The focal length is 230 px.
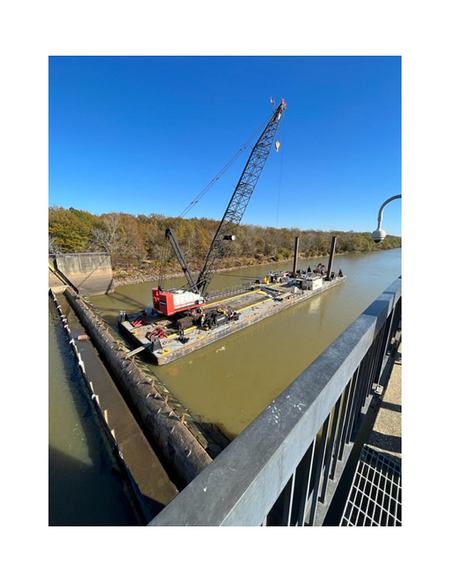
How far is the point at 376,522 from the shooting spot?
2559 millimetres

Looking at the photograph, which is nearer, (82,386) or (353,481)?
(353,481)

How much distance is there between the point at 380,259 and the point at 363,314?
2224 inches

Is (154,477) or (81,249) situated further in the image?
(81,249)

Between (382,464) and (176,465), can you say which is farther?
(176,465)

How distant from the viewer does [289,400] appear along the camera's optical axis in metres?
1.14

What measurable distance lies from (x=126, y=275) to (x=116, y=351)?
59.6 feet

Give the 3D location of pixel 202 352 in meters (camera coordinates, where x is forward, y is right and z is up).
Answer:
(10.68, -1.07, -2.91)

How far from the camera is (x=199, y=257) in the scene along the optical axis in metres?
34.8

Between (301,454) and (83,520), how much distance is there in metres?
6.30

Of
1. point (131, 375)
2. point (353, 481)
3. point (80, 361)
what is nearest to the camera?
point (353, 481)

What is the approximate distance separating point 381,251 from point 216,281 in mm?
65483

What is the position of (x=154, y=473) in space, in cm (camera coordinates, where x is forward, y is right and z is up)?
(511, -159, -411)

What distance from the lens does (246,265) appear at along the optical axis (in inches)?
1426

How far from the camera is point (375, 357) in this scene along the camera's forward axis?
134 inches

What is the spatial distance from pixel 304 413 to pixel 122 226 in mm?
33037

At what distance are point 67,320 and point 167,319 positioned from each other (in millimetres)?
6276

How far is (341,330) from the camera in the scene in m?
13.7

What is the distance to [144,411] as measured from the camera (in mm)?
6328

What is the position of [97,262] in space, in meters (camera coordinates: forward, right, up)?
(20.91, -11.79, 2.64)

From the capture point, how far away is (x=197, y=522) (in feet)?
2.56

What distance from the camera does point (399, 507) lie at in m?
2.74

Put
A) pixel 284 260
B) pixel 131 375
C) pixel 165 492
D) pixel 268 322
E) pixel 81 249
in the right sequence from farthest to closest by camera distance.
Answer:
1. pixel 284 260
2. pixel 81 249
3. pixel 268 322
4. pixel 131 375
5. pixel 165 492
